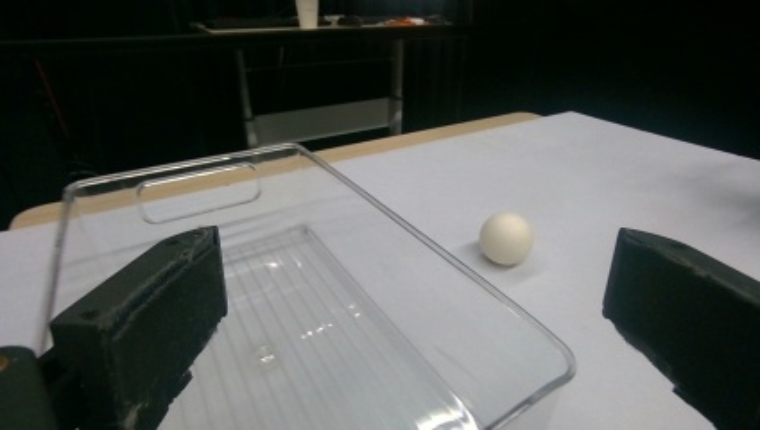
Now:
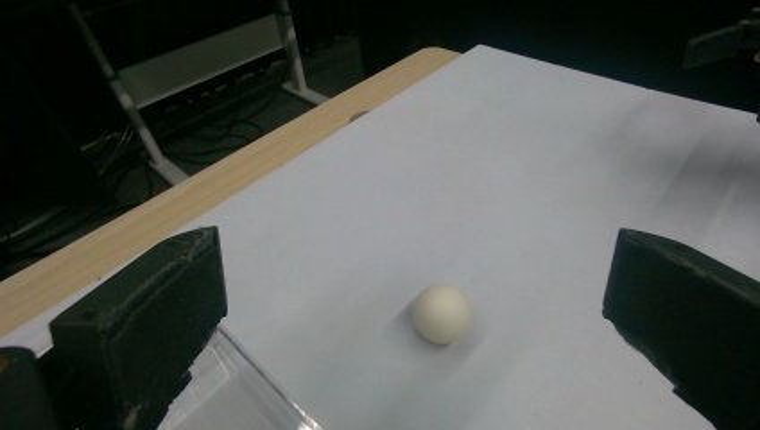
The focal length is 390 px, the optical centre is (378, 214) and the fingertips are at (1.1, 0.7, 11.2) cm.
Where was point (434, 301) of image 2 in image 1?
[501, 222]
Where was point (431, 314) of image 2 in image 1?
[496, 233]
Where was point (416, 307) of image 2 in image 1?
[485, 228]
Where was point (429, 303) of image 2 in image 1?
[496, 223]
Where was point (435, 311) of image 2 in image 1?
[500, 230]
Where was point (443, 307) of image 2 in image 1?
[508, 228]
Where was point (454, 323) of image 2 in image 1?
[517, 245]
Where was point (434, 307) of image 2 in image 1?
[500, 227]
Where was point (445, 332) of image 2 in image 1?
[508, 253]
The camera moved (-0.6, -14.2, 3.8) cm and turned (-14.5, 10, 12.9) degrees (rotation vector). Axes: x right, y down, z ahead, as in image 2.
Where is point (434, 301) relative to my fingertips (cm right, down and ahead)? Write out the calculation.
Match in image 1: (501, 222)
Lens distortion: small
With the camera's turn undone = (501, 222) rotated by (14.5, -10, -12.9) degrees = (420, 103)
Parallax in y = 103 - 301 = -198 px
Pixels from centre = 103 - 214 = -111 px
Depth = (focal length · move down - pixels from centre · move ahead) / parallax = (390 · (-14.2) - (-111) · 3.8) / (-198) = (-5538 - (-421.8)) / (-198) = -5116.2 / (-198) = 25.8 cm
Right of the camera = (x - centre x) · depth / focal length = (434 - 378) · 25.8 / 390 = 3.7 cm
Down from the camera = (y - centre y) · depth / focal length = (301 - 214) · 25.8 / 390 = 5.8 cm
Offset = (right, down, depth) - fingertips = (3.7, 5.8, 25.8) - (1.1, 0.7, 11.2) = (2.6, 5.1, 14.6) cm
Is that point where the fingertips would close? no
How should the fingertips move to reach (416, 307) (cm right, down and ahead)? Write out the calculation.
Match in image 1: (485, 228)
Lens distortion: small
With the camera's turn undone = (485, 228) rotated by (14.5, -10, -12.9) degrees = (406, 113)
Parallax in y = 113 - 307 = -194 px
Pixels from centre = 113 - 214 = -101 px
Depth = (focal length · move down - pixels from centre · move ahead) / parallax = (390 · (-14.2) - (-101) · 3.8) / (-194) = (-5538 - (-383.8)) / (-194) = -5154.2 / (-194) = 26.6 cm
Right of the camera = (x - centre x) · depth / focal length = (416 - 378) · 26.6 / 390 = 2.6 cm
Down from the camera = (y - centre y) · depth / focal length = (307 - 214) · 26.6 / 390 = 6.3 cm
Offset = (right, down, depth) - fingertips = (2.6, 6.3, 26.6) - (1.1, 0.7, 11.2) = (1.5, 5.6, 15.4) cm
Is that point where the fingertips would close? no
